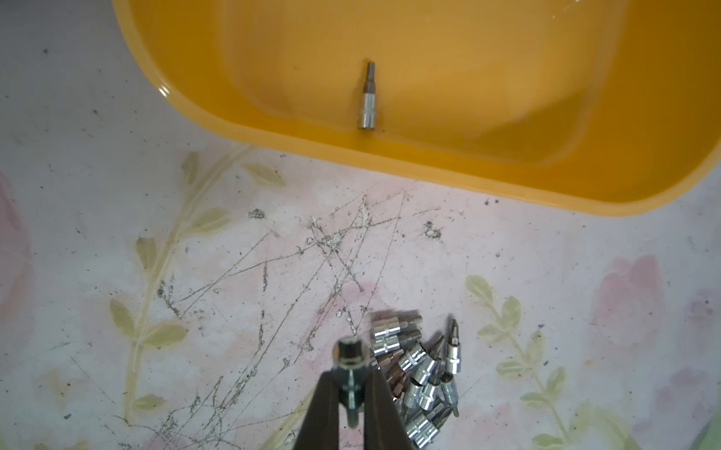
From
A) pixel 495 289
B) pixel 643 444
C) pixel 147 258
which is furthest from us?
pixel 643 444

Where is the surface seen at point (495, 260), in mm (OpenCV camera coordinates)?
(90, 22, 197)

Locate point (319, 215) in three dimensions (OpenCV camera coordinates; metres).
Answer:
(-0.026, -0.005, 0.180)

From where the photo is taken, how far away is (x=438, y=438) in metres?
0.220

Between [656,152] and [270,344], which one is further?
[270,344]

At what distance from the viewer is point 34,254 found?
6.60 inches

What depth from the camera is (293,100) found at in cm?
16.3

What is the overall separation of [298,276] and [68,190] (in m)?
0.141

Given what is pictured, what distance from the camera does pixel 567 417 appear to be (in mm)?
227

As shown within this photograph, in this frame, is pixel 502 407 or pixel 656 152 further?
pixel 502 407

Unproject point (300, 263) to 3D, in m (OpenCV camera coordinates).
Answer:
(-0.039, 0.023, 0.185)

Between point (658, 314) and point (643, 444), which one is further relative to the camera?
point (643, 444)

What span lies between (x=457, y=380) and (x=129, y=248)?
0.233 m

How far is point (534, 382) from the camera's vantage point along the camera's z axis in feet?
0.716

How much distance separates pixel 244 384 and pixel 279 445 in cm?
5.2

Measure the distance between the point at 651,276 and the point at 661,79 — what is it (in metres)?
0.131

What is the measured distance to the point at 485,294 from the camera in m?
0.201

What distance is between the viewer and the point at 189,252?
0.177m

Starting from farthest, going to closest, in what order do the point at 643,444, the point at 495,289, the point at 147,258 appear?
1. the point at 643,444
2. the point at 495,289
3. the point at 147,258

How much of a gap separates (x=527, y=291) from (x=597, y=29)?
154mm

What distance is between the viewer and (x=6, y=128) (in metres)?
0.154

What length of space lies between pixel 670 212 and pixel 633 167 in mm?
99

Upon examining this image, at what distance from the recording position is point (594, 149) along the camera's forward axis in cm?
17.1
